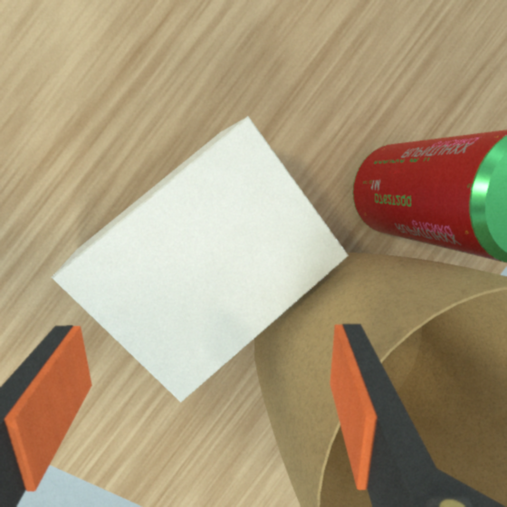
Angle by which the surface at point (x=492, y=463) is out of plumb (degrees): 4
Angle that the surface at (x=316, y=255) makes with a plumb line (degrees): 90
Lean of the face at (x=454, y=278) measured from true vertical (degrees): 1
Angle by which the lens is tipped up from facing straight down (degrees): 18
